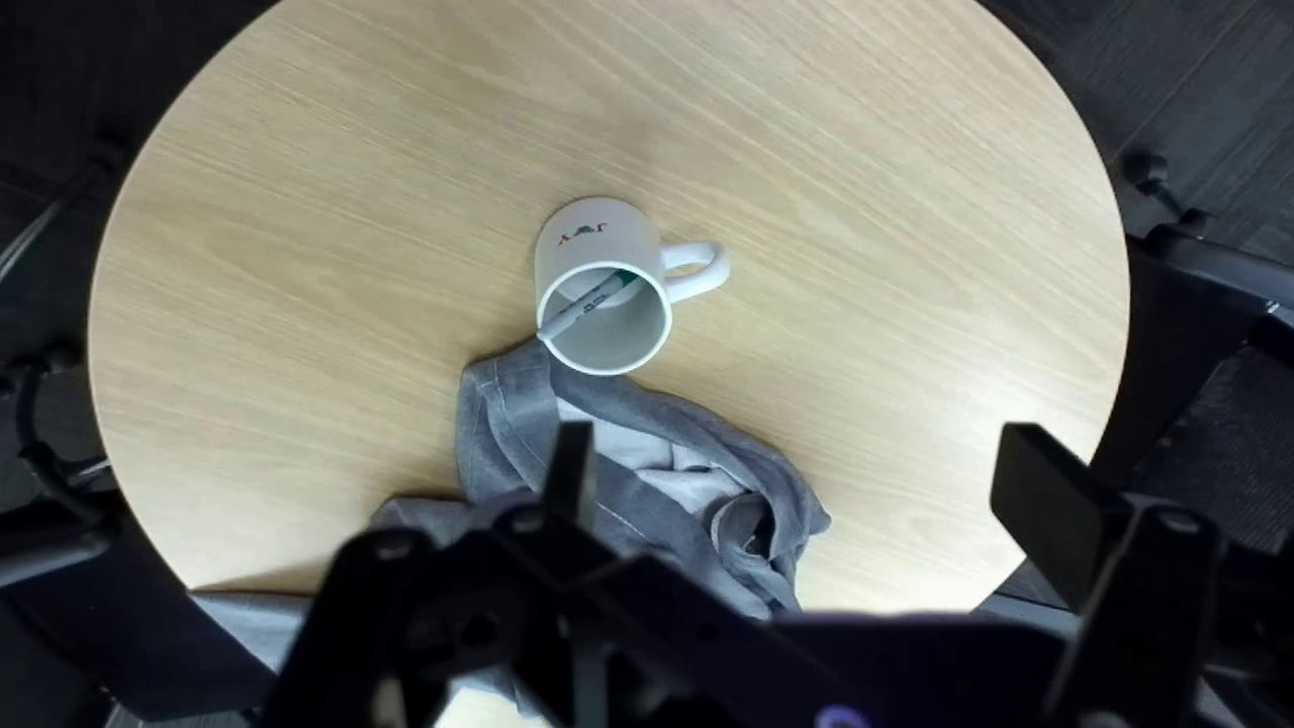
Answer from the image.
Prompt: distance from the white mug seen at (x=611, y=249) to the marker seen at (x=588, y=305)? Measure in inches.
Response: approx. 1.8 inches

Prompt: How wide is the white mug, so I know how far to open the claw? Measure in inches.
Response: approx. 4.4 inches

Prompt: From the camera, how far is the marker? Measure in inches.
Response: approx. 20.1 inches

